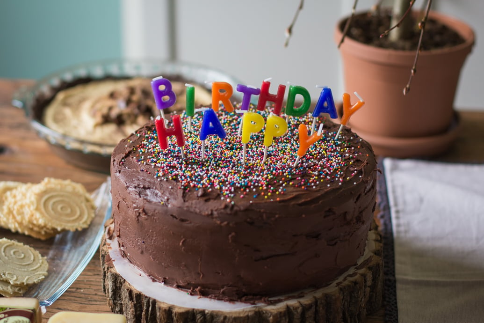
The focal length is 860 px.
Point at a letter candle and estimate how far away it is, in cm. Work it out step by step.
Pixel: (210, 128)
Opposite edges: (204, 158), (213, 110)
Span in pixels = √((213 - 204)² + (158 - 110)²) = 49 px
Real span ≈ 4.1 cm
Distance = focal length · real span / span in pixels = 860 · 4.1 / 49 = 72.0 cm
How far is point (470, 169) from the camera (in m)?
0.93
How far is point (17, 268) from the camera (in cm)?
75.7
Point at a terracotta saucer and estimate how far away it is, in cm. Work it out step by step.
Pixel: (413, 142)
Opposite edges: (353, 130), (456, 136)
Span in pixels = √((456 - 353)² + (136 - 130)²) = 103 px
Real span ≈ 11.4 cm
Distance = focal length · real span / span in pixels = 860 · 11.4 / 103 = 95.2 cm
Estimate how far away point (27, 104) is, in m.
0.96
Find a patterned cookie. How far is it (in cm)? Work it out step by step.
Pixel: (60, 205)
Opposite edges: (25, 196), (94, 213)
Span in pixels = √((94 - 25)² + (213 - 196)²) = 71 px
Real span ≈ 6.7 cm
Distance = focal length · real span / span in pixels = 860 · 6.7 / 71 = 81.2 cm
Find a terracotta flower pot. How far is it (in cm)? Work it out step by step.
Pixel: (411, 109)
Opposite edges: (388, 154), (430, 13)
Span in pixels = √((430 - 388)² + (154 - 13)²) = 147 px
Real span ≈ 15.8 cm
Distance = focal length · real span / span in pixels = 860 · 15.8 / 147 = 92.4 cm
